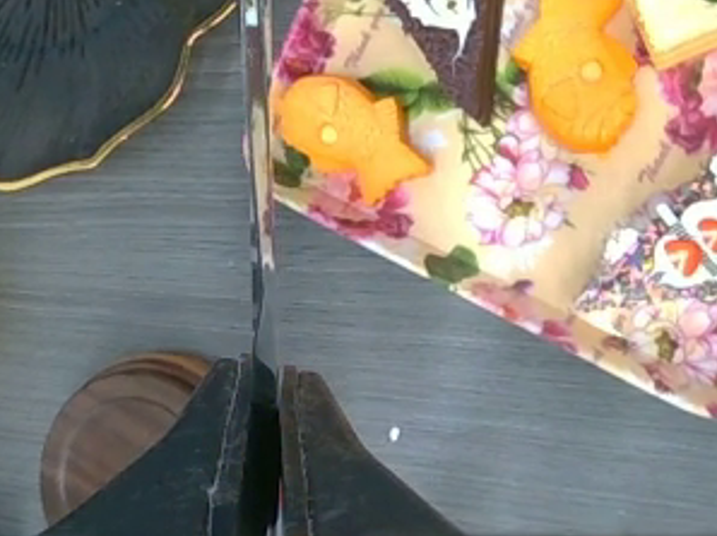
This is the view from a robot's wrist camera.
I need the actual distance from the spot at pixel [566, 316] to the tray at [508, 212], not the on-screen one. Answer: 0.042 metres
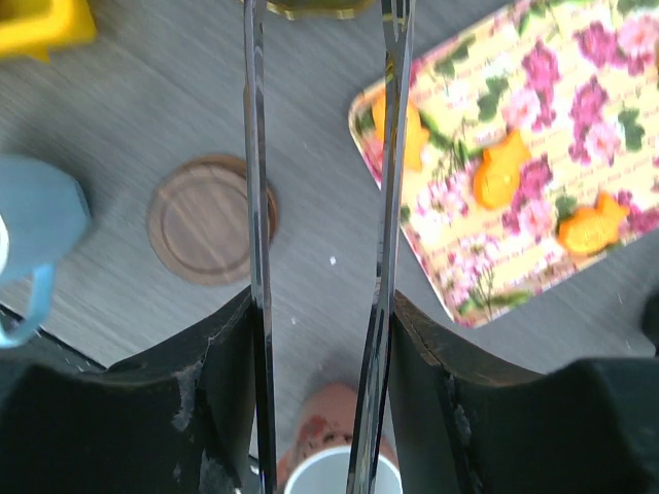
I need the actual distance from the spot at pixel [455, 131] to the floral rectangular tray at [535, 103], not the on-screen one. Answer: 0.068 metres
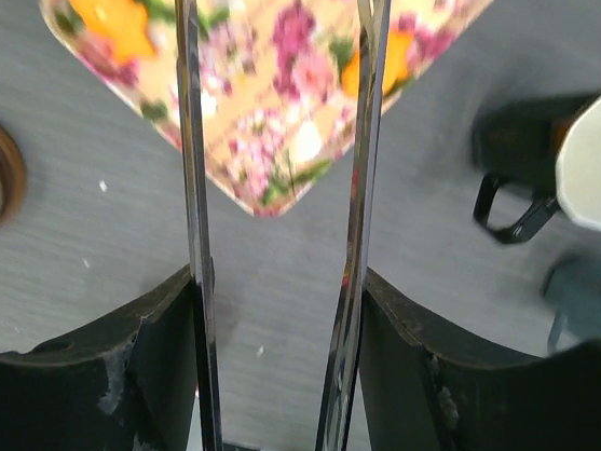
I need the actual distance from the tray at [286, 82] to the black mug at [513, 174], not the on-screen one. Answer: 0.170 metres
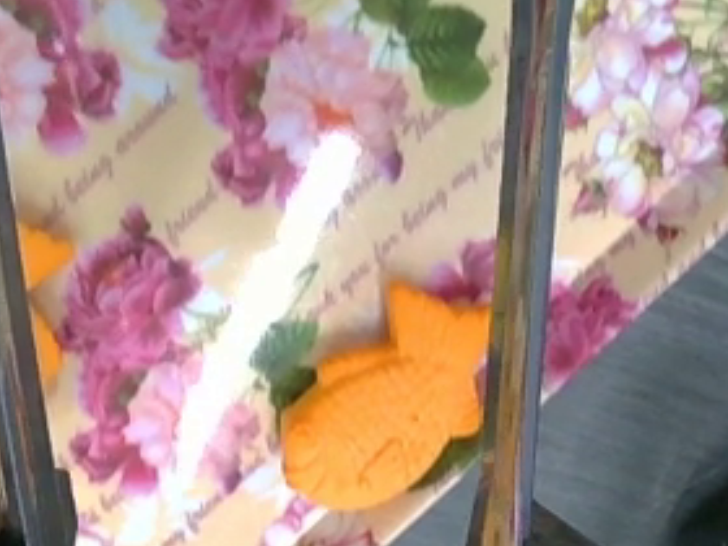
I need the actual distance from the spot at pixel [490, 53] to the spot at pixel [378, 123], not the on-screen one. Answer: 0.029 metres
